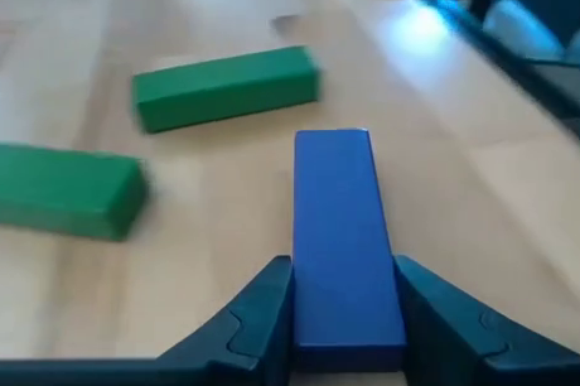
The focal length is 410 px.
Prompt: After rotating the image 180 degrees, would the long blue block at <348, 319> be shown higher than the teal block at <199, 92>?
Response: Yes

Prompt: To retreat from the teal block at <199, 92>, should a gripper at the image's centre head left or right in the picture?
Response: Right

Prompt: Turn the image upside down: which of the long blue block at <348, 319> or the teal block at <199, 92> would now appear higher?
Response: The long blue block

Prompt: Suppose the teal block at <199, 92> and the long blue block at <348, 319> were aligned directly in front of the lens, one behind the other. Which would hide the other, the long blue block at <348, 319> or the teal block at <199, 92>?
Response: The long blue block

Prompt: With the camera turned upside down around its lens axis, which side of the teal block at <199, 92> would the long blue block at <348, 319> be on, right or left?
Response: Left

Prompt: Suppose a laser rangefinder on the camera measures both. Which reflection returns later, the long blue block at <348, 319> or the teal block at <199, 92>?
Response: The teal block

